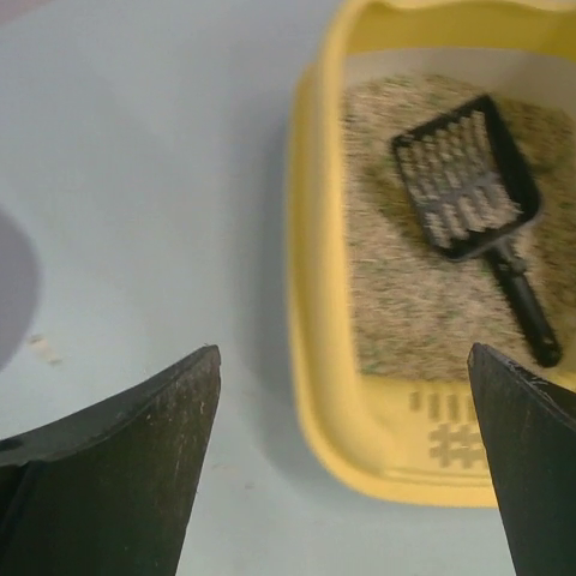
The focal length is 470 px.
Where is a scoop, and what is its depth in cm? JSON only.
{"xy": [472, 192], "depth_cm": 40.4}
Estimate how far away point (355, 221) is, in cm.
39.9
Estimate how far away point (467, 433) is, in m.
0.289
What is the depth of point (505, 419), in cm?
11.8
